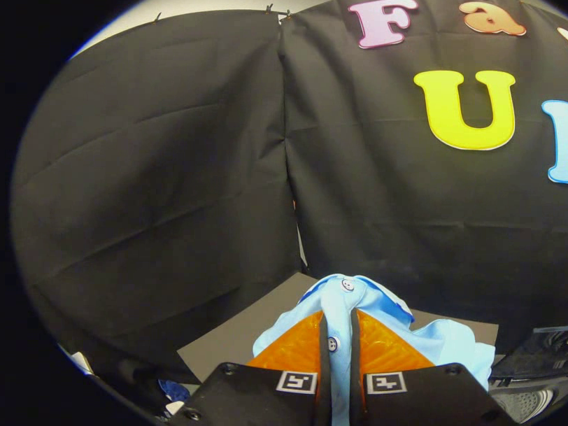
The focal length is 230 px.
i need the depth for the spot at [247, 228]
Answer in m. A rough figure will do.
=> 0.78 meters
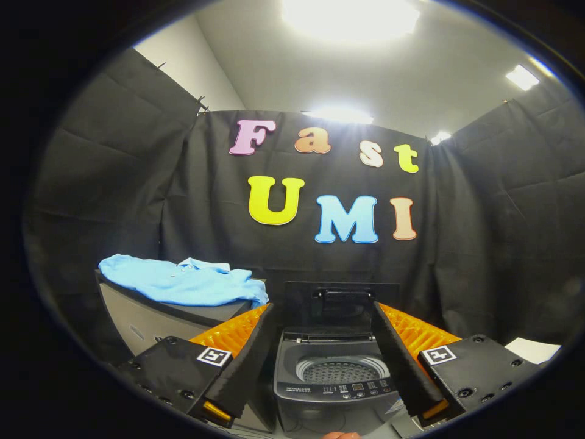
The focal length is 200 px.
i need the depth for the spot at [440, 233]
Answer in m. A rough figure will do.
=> 0.97 meters
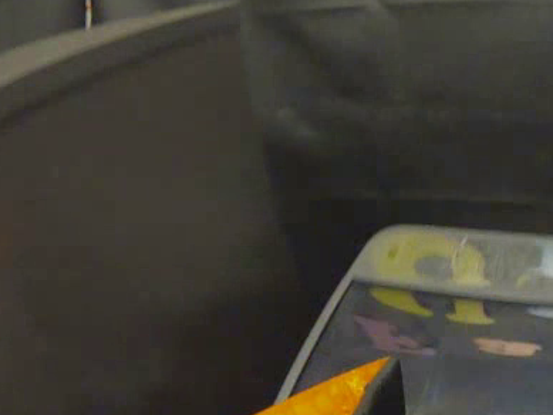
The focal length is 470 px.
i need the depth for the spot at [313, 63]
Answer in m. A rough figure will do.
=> 0.75 meters
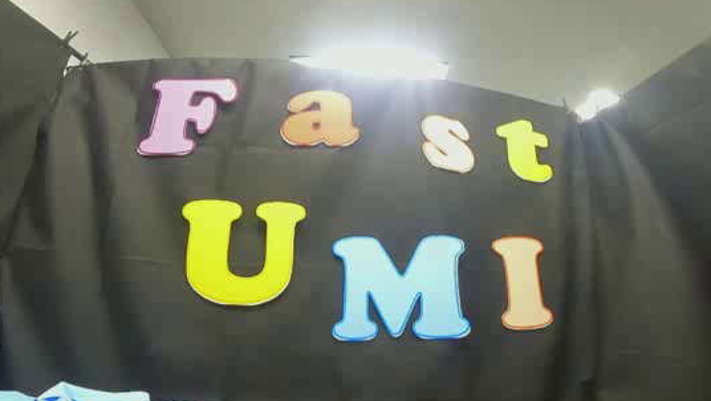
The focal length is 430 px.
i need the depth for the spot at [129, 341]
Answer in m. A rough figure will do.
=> 0.88 meters
